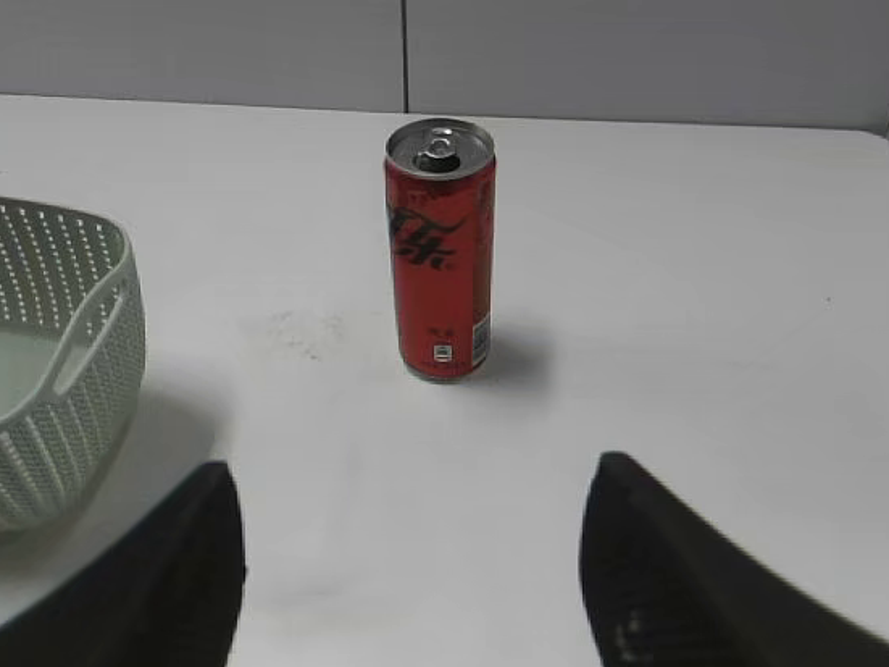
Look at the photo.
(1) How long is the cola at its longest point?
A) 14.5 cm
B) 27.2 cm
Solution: A
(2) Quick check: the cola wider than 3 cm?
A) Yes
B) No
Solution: A
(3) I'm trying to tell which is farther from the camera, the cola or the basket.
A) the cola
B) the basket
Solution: A
